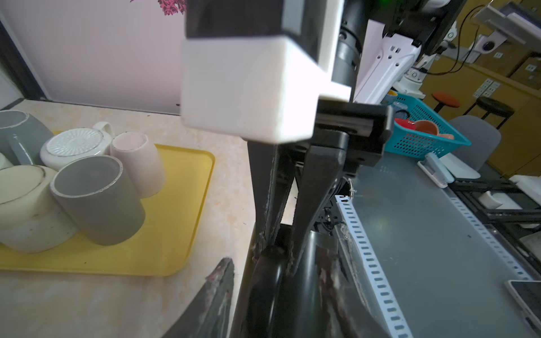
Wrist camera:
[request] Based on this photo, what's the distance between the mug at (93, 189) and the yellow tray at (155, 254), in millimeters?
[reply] 132 mm or so.
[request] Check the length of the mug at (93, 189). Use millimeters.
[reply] 132 mm end to end.
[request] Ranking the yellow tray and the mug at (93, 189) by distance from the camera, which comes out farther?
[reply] The yellow tray is the more distant one.
